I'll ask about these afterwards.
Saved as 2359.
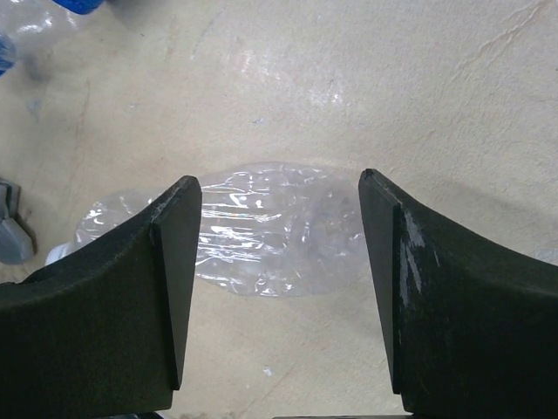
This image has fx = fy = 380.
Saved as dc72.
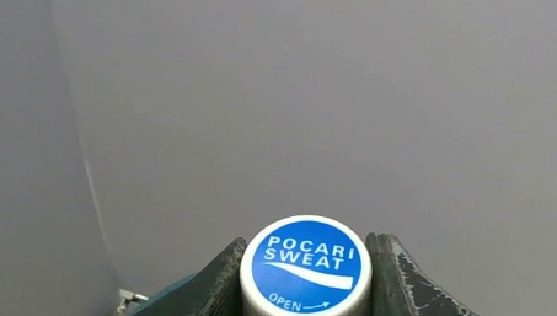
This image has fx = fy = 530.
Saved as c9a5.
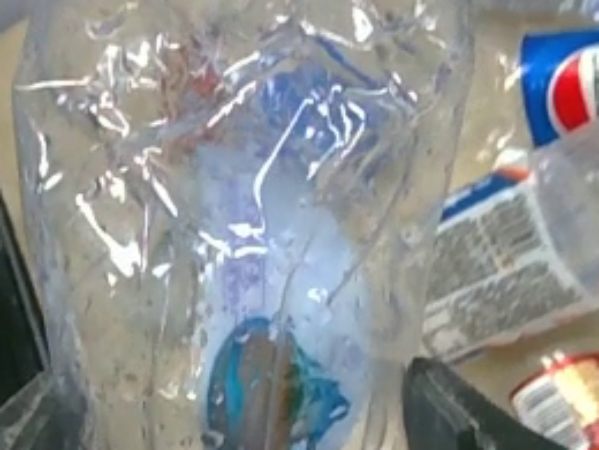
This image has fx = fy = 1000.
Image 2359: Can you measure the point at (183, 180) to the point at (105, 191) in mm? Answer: Around 152 millimetres.
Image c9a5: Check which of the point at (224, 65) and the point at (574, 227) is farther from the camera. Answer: Farther: the point at (574, 227)
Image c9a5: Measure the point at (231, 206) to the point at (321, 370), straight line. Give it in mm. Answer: About 24 millimetres apart.
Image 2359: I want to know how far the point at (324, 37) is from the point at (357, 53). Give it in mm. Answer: I get 18 millimetres.
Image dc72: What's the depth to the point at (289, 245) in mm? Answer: It's 115 millimetres away.
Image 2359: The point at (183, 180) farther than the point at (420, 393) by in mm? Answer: by 41 millimetres
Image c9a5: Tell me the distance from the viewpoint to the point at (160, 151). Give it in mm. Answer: Its depth is about 131 millimetres.
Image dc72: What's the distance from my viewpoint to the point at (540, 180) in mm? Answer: 430 millimetres, roughly.
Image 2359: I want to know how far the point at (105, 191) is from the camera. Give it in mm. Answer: Maybe 254 millimetres.
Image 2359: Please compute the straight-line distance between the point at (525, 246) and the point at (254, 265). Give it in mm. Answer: 133 millimetres
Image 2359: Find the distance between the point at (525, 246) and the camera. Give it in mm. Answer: It's 163 millimetres away.
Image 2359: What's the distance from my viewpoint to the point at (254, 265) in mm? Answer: Around 216 millimetres.
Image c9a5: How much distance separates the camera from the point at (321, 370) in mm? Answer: Close to 130 millimetres.
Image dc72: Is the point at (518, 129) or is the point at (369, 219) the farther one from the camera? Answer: My answer is the point at (369, 219).
